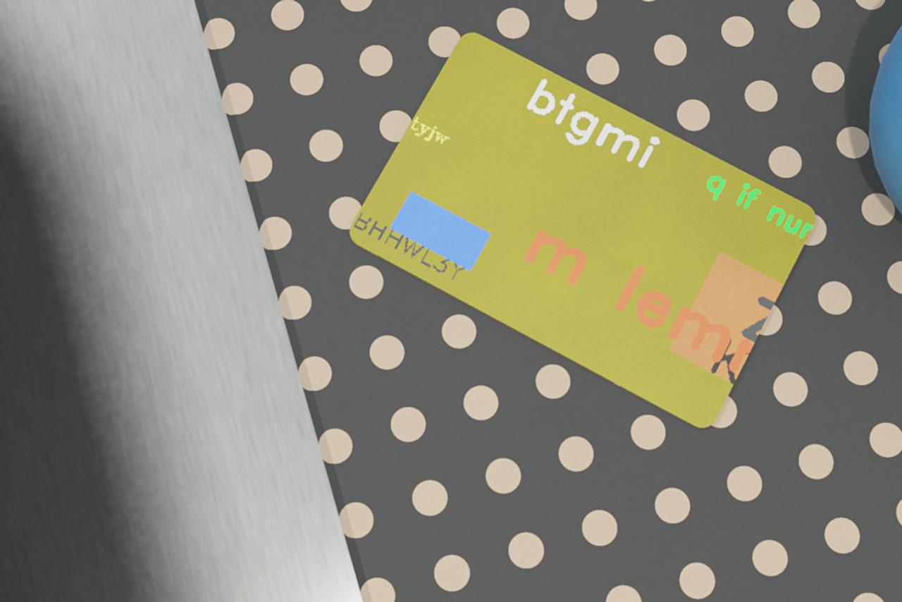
What is the depth value of pixel (614, 134)? Answer in centimeters. A rough figure will do.
Answer: 29 cm.
So how far away from us is the card seen at (585, 228) in this picture? Answer in centimeters. A rough figure will do.
Answer: 29 cm.
What distance separates pixel (569, 97) from the camera? Answer in centimeters. A rough figure will do.
Answer: 29 cm.
Depth of pixel (332, 433) from the viewer? Answer in centimeters. A rough figure will do.
Answer: 28 cm.
Distance from the card seen at (585, 228) to pixel (466, 306)? Answer in centimeters. A rough figure will do.
Answer: 3 cm.
Would pixel (466, 306) be more than 16 cm from the camera in this shot? Yes or no?
Answer: Yes.
In the actual world, pixel (676, 289) is how far from pixel (614, 134)? Answer in centimeters. A rough figure will do.
Answer: 4 cm.
I'd like the distance from the camera to pixel (519, 208). Answer in centimeters. A rough figure will do.
Answer: 29 cm.
